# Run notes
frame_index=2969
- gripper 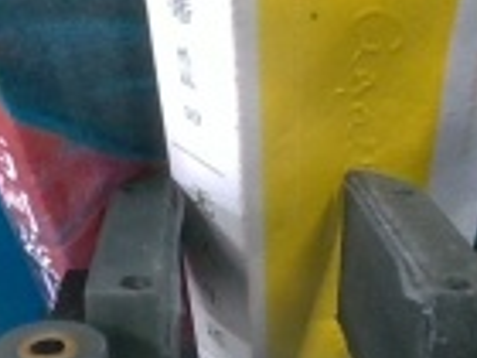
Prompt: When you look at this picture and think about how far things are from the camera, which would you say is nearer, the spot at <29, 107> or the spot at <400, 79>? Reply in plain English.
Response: The spot at <29, 107> is closer.

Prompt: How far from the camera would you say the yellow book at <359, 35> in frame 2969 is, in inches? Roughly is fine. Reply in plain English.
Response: Around 3 inches.

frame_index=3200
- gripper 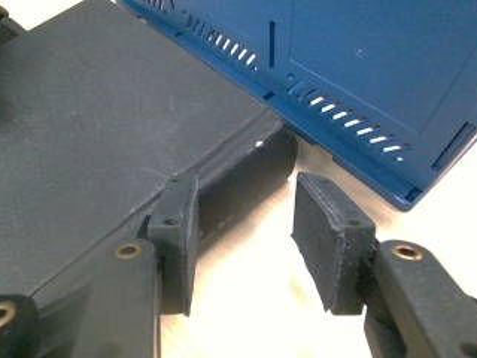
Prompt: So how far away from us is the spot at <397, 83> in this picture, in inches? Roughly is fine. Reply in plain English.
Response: The camera is 4 inches from the spot at <397, 83>.

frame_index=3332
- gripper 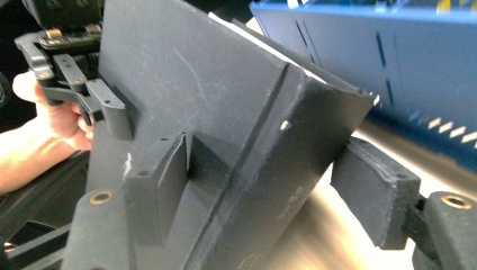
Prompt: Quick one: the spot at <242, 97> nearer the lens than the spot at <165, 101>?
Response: yes

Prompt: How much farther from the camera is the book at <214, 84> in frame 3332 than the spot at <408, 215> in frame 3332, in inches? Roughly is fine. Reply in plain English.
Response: 1 inch more distance.

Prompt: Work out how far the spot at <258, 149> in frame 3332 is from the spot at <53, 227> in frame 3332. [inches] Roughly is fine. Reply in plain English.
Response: approx 18 inches

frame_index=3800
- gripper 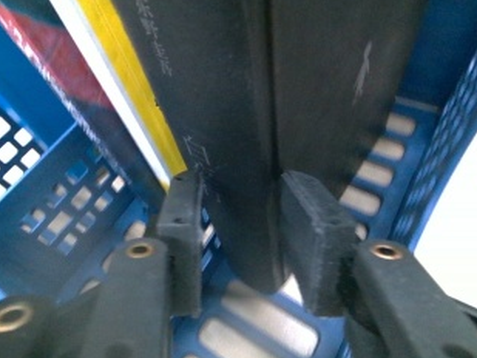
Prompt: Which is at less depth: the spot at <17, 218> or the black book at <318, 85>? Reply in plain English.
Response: That would be the black book at <318, 85>.

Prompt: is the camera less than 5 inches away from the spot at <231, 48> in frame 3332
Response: yes

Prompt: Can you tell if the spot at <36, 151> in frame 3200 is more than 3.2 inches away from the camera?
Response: yes

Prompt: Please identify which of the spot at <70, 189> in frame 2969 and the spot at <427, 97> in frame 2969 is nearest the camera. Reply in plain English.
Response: It's the spot at <70, 189> in frame 2969.

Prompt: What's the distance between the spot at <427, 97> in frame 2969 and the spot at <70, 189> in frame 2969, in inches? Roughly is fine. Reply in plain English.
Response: Straight line: 2 inches.

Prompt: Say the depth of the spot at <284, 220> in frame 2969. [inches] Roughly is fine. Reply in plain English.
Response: About 4 inches from the camera.

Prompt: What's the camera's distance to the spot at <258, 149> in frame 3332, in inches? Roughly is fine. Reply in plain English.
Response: Close to 3 inches.

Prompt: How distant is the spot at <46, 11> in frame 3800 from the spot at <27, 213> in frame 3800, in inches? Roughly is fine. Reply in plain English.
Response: Close to 4 inches.

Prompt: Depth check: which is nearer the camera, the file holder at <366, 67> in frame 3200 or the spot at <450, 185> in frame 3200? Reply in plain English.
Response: The closer one is the file holder at <366, 67> in frame 3200.

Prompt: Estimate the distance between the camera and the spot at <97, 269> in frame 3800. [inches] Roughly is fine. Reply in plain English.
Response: 9 inches.

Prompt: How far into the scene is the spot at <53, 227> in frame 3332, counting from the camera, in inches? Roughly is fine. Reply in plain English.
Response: Maybe 15 inches.

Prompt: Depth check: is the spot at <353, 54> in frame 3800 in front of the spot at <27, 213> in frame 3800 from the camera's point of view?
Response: yes

